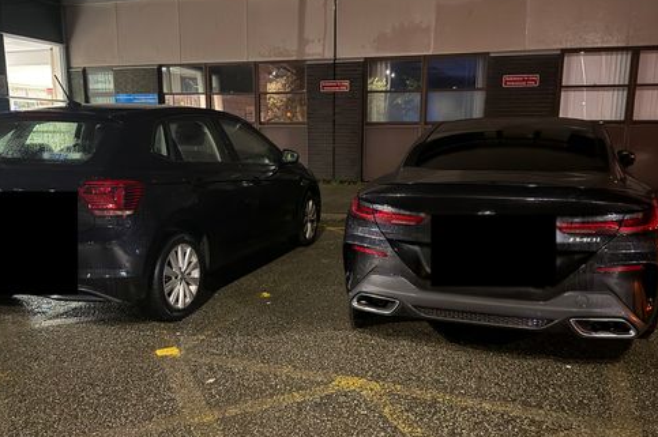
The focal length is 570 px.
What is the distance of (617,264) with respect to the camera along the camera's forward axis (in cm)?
312

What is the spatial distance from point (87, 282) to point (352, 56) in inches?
368

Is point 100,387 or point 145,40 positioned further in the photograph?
point 145,40

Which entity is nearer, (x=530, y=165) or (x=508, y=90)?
(x=530, y=165)

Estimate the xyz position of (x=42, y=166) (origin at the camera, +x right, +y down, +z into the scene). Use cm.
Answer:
(-196, -35, 398)

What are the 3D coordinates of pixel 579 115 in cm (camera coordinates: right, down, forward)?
(500, -206, 1141)

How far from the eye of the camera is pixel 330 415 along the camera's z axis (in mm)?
2999

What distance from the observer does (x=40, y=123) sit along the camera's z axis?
173 inches

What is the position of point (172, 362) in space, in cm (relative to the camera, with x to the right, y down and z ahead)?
(-102, 94, 372)

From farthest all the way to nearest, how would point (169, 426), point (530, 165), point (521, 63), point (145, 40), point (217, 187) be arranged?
point (145, 40)
point (521, 63)
point (217, 187)
point (530, 165)
point (169, 426)

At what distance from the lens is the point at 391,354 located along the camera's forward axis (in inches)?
149

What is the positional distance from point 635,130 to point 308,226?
7.62 m

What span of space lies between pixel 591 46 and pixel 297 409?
403 inches

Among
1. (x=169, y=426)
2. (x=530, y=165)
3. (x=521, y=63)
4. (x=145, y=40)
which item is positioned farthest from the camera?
(x=145, y=40)

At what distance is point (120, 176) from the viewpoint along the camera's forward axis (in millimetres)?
3923

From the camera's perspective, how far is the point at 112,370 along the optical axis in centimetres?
360

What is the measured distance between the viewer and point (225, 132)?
536 cm

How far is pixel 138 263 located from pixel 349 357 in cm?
161

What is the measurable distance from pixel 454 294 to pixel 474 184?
67cm

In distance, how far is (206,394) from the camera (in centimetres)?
328

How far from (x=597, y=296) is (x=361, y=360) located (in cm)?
148

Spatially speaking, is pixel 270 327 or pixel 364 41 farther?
pixel 364 41

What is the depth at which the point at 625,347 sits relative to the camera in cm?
385
